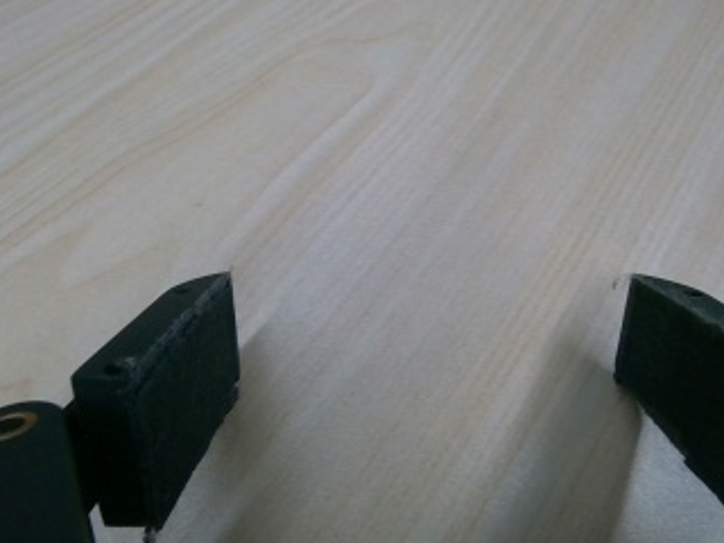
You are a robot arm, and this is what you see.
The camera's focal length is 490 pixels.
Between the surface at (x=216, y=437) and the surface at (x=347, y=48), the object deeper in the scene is the surface at (x=347, y=48).
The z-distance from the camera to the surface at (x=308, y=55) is 5.9 inches.
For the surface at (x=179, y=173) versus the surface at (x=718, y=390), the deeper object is the surface at (x=179, y=173).
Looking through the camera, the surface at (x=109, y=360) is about 2.5 inches away.
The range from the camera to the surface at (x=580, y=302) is 4.3 inches.
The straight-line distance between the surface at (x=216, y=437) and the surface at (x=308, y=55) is 4.4 inches.
